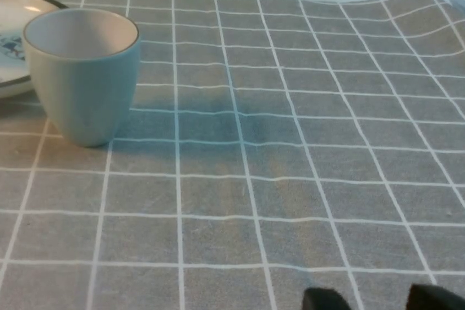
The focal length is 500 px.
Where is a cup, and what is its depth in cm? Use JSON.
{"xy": [82, 41], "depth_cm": 34.9}
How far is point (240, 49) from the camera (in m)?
0.48
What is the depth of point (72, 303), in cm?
26.1
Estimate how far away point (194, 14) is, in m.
0.54
